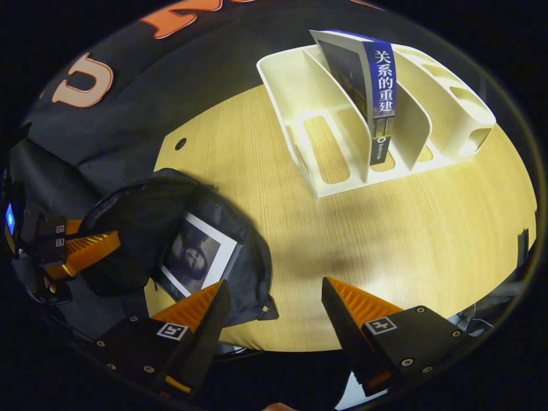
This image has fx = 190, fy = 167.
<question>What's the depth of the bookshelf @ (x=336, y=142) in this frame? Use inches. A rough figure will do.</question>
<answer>approx. 12 in</answer>
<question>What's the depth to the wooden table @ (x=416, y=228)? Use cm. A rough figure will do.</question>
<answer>approx. 20 cm</answer>
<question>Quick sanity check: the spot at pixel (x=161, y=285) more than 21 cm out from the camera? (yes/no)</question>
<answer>yes</answer>
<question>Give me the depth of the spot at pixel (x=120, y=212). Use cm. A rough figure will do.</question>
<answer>approx. 20 cm</answer>
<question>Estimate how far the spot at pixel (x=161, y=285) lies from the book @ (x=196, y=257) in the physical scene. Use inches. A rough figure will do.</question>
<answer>approx. 6 in</answer>
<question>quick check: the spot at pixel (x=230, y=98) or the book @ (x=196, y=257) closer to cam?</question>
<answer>the book @ (x=196, y=257)</answer>
